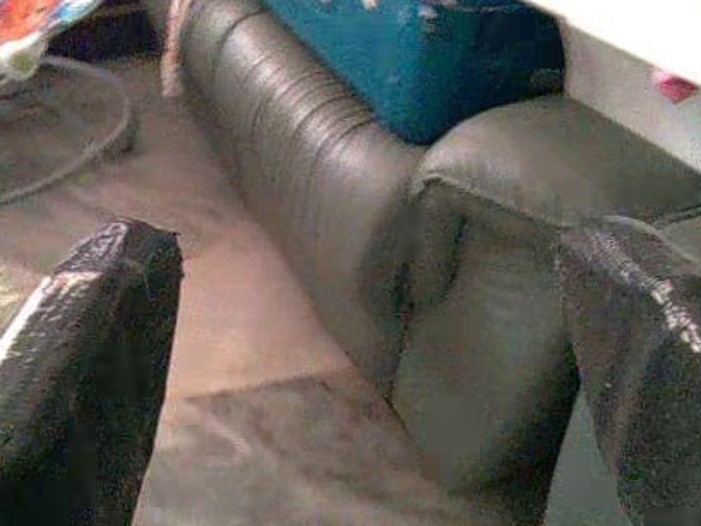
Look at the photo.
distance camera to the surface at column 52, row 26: 130.3 cm
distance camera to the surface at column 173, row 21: 125.4 cm
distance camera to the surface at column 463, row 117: 77.1 cm
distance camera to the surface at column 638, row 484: 8.4 cm
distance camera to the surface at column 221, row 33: 113.5 cm
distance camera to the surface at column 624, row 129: 66.7 cm
